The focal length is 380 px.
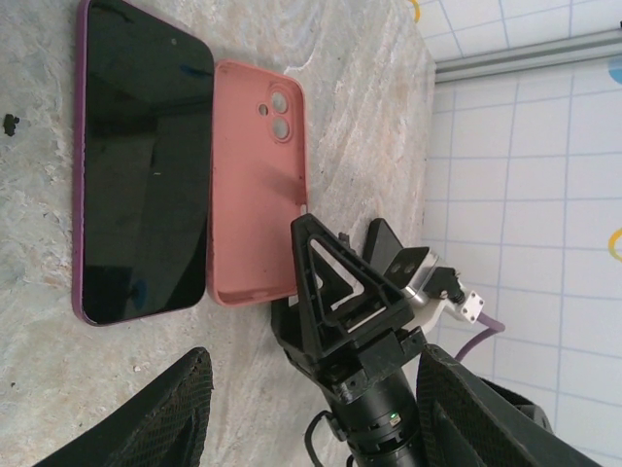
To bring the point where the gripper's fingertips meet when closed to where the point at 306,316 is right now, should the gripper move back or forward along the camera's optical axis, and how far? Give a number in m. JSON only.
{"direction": "forward", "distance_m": 0.115}

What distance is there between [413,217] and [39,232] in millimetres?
493

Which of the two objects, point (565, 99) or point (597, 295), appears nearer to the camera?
point (597, 295)

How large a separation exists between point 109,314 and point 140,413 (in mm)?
129

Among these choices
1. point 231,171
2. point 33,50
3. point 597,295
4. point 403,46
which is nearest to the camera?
point 33,50

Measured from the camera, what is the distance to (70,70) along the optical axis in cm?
16.1

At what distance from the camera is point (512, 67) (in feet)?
1.999

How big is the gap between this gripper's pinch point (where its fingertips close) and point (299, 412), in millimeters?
264

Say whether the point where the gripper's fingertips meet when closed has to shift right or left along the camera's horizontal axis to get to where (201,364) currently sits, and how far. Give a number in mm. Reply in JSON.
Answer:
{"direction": "left", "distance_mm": 26}

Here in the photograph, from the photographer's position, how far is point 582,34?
0.556m

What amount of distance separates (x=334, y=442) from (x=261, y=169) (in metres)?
0.295

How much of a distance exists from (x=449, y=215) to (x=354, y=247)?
1.069 ft

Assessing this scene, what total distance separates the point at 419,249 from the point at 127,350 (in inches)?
8.31

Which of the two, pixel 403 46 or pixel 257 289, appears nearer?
pixel 257 289

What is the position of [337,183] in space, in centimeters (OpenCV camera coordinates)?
(2.7, -5.0, 36.6)

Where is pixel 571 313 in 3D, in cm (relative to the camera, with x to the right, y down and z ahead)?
(38.6, 11.5, 55.5)

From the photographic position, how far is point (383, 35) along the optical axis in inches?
17.29

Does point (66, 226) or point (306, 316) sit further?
point (306, 316)

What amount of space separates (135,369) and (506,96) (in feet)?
2.217

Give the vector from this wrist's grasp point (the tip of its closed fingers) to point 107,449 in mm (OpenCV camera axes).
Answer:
(-30, -2, -42)

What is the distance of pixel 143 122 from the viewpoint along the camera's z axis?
18.2 centimetres

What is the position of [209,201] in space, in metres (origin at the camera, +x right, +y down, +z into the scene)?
(-0.058, -0.019, 0.221)

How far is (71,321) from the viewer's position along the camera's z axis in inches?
6.57

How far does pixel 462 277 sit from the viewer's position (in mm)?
641

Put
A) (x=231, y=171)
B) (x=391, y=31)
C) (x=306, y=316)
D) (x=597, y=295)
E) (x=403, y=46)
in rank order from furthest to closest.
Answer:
1. (x=597, y=295)
2. (x=403, y=46)
3. (x=391, y=31)
4. (x=231, y=171)
5. (x=306, y=316)

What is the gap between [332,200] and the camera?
0.360 m

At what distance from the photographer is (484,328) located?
0.612 m
